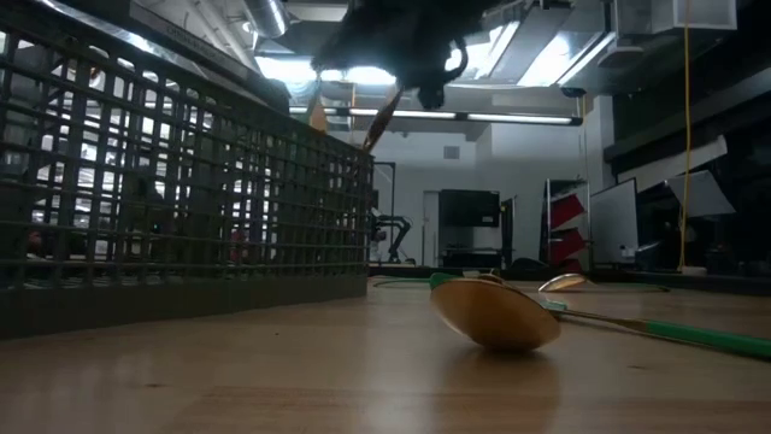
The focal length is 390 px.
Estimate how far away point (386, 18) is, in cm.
32.5
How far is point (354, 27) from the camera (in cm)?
33.1
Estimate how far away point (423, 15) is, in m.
0.289
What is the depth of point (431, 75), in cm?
30.0
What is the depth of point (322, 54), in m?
0.370
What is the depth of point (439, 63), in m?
0.308
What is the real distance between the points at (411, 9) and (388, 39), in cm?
3.0
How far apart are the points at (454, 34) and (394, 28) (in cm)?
6.3
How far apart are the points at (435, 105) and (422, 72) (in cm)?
9.3
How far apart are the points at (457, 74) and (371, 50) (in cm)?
9.2
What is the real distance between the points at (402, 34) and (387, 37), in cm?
1.4
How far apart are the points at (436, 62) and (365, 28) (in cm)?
7.3
